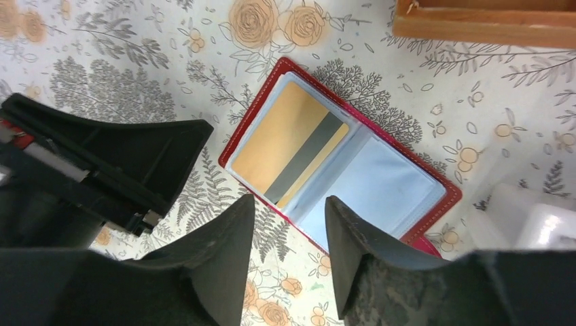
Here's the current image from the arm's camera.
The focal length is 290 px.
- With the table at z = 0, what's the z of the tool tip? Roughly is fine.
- 8 cm.
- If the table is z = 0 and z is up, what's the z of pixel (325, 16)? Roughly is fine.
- 0 cm.
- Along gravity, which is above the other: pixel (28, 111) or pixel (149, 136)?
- Pixel (28, 111).
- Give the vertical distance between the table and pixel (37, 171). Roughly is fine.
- 12 cm.
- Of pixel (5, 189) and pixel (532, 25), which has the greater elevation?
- Pixel (5, 189).
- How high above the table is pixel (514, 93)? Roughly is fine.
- 0 cm.
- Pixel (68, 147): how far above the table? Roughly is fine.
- 11 cm.
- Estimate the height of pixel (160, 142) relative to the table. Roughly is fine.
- 5 cm.
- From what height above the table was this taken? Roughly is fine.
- 22 cm.
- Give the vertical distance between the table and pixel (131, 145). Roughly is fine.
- 7 cm.
